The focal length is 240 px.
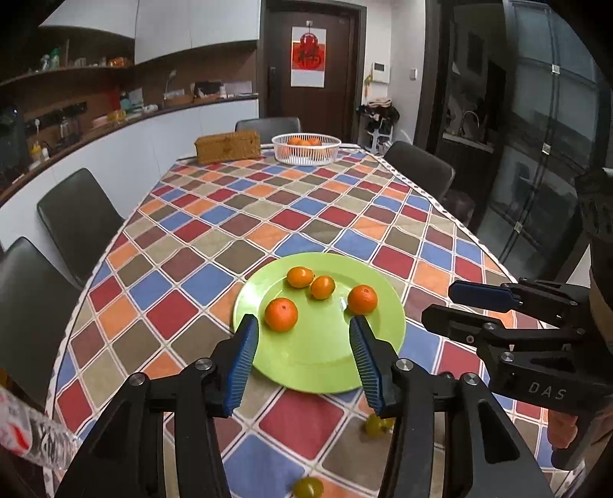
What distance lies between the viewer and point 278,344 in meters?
0.263

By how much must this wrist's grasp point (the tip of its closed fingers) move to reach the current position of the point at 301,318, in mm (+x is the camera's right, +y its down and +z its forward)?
(-3, 40, 165)

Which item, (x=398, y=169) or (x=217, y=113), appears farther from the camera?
(x=217, y=113)

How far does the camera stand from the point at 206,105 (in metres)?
1.410

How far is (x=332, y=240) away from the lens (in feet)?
1.420

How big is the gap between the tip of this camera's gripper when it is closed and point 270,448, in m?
0.159

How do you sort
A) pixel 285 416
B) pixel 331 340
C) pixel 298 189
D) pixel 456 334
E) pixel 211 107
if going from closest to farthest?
1. pixel 456 334
2. pixel 285 416
3. pixel 331 340
4. pixel 298 189
5. pixel 211 107

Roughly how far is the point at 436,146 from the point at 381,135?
0.525 meters

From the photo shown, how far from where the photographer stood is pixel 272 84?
5.751ft

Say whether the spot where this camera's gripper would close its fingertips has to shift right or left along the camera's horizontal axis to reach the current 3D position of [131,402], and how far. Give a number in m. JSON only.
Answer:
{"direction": "left", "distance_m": 0.057}

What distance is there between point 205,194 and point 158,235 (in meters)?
0.198

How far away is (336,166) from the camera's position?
30.92 inches

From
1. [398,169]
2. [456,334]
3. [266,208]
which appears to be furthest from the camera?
[398,169]

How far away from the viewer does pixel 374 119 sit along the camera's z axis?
5.664 ft

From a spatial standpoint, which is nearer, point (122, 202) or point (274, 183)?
point (274, 183)

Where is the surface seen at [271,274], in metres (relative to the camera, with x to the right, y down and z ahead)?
(-0.047, 0.020, 0.338)

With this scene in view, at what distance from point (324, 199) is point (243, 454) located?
21.14 inches

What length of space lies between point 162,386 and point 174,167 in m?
0.981

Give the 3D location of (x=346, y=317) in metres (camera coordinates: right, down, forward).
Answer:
(0.055, 0.075, 0.298)

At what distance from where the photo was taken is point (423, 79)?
1.253 m

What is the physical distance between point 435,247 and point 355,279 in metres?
0.225

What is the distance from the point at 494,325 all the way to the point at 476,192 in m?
2.763

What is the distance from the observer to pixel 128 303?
29.7 centimetres

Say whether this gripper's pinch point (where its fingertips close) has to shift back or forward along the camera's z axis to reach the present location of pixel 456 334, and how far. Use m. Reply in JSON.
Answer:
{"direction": "back", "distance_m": 0.023}

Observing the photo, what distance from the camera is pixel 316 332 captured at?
0.923ft

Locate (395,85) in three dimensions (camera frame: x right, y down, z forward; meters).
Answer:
(0.853, -1.638, 1.634)

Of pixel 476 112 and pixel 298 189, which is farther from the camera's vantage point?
pixel 476 112
